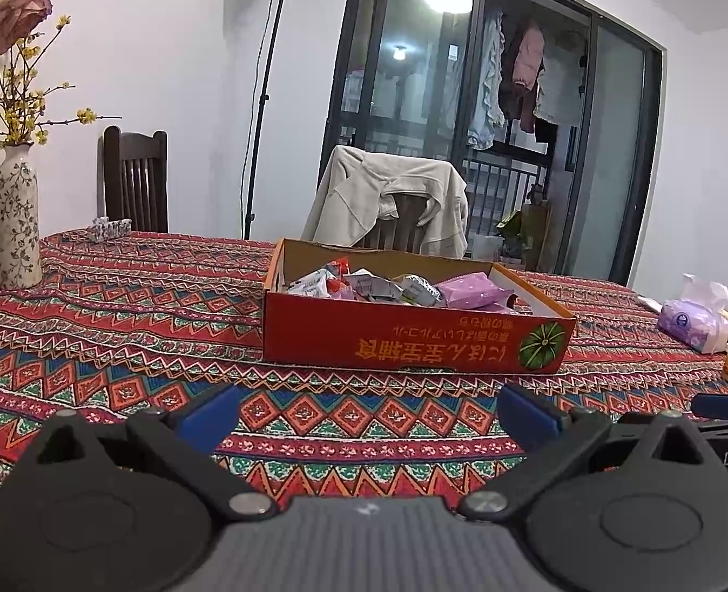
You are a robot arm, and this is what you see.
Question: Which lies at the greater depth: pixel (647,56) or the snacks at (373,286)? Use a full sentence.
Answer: Between pixel (647,56) and the snacks at (373,286), the greater distance from the camera belongs to pixel (647,56).

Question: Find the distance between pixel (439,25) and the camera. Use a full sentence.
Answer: Seen from the camera, pixel (439,25) lies at a depth of 195 centimetres.

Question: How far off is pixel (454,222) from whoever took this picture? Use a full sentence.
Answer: From where the picture was taken, pixel (454,222) is about 136 centimetres away.

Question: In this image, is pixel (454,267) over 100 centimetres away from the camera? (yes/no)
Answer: No

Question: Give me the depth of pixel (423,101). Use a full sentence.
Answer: The estimated depth of pixel (423,101) from the camera is 213 centimetres.

